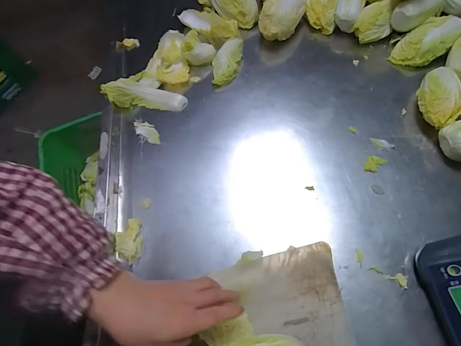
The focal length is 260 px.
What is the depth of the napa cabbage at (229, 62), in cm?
65.8
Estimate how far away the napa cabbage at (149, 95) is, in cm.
58.6
